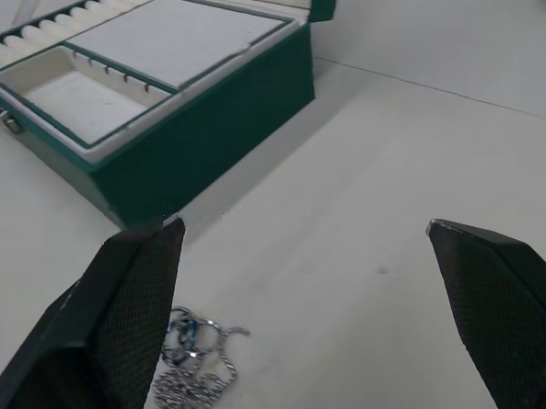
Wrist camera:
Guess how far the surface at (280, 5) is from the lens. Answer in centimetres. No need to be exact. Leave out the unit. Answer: 26
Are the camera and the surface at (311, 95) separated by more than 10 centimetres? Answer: yes
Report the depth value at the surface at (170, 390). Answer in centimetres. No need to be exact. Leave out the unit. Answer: 15
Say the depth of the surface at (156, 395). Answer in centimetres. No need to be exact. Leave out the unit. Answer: 15
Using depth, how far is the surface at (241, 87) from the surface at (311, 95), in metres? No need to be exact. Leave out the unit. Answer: 0.08
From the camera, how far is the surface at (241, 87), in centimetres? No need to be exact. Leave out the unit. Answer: 21
